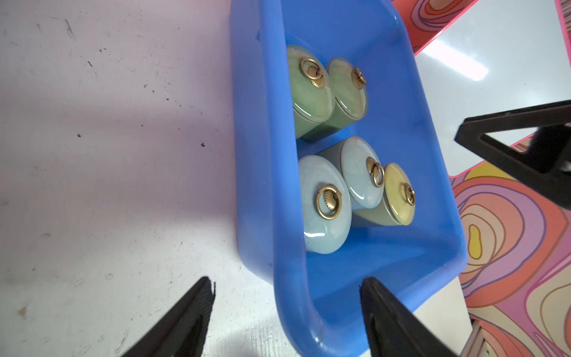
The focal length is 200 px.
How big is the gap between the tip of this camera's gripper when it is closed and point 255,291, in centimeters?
13.4

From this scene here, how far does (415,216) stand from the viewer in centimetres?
30.4

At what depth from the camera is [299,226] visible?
0.339 feet

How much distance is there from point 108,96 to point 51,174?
0.232ft

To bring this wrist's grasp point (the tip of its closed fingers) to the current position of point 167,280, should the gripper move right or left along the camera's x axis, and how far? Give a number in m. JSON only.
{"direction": "left", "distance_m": 0.099}

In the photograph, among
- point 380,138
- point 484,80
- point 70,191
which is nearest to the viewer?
point 70,191

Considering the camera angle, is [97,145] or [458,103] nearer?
[97,145]

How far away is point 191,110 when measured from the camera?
213 millimetres

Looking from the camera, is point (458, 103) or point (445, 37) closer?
point (445, 37)

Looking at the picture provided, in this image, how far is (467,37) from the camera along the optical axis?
0.384 m

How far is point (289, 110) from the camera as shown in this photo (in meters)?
0.120

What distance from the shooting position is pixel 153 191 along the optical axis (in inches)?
6.89

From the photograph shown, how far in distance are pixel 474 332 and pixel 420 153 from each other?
58.9 centimetres

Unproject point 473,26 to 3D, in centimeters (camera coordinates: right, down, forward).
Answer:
(35.1, -26.3, 37.4)

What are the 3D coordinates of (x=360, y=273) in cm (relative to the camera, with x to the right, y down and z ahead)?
(7.3, 8.9, 19.5)

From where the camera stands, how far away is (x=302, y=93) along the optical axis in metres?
0.188

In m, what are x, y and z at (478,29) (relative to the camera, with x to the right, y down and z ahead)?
(0.363, -0.259, 0.375)

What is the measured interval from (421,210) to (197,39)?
0.373 meters

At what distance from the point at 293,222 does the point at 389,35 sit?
0.406 metres

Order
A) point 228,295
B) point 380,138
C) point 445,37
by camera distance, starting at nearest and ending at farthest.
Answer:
point 228,295 < point 380,138 < point 445,37

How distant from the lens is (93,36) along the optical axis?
17.5cm

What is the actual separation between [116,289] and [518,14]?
2.244 feet

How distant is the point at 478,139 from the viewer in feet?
0.572

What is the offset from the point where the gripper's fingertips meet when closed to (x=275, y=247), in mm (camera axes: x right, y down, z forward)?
(-5, -17, 4)

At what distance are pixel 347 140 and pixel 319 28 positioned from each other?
0.743 feet

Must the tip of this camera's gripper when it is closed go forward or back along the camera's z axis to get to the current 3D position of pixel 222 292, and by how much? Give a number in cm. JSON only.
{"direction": "forward", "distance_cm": 9.4}
